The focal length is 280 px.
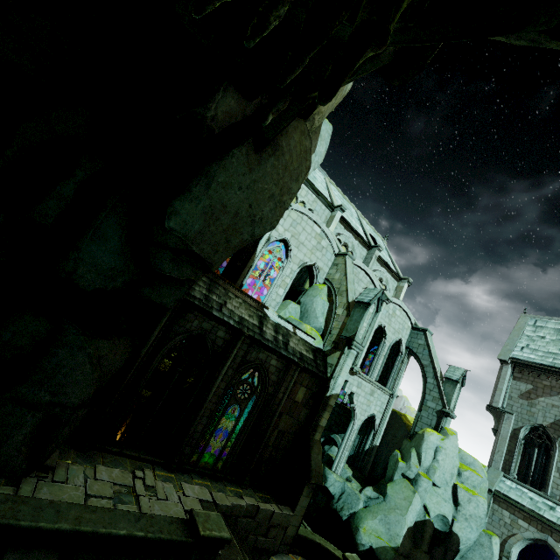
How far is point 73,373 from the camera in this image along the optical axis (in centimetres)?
743

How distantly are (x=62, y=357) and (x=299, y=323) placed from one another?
11589 millimetres

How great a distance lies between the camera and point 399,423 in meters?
23.6

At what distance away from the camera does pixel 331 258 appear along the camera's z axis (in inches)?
789

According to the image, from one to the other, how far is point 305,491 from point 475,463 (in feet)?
48.5

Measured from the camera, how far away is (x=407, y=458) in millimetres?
19016

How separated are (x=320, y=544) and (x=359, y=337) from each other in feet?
31.3

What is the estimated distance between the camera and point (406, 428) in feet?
74.6

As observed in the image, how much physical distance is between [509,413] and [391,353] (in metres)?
9.31

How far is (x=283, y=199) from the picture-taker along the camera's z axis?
10.1 meters

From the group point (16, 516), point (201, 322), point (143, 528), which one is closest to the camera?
point (16, 516)

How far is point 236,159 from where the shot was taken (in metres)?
7.70

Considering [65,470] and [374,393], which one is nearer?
[65,470]

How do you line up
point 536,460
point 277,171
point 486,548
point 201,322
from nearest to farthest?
point 277,171 < point 201,322 < point 486,548 < point 536,460

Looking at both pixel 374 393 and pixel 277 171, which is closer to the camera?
pixel 277 171

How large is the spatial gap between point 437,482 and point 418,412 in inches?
181

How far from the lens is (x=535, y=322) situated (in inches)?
998

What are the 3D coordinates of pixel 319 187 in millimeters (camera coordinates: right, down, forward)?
(3577, -8294, 25156)

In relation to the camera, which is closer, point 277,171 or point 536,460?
point 277,171

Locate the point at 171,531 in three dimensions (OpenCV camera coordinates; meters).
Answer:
(-2.60, 5.99, 6.67)

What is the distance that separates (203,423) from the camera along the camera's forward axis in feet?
36.7

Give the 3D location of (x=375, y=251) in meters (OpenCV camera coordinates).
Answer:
(9.04, -2.68, 26.41)

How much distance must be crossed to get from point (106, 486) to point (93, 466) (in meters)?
0.97
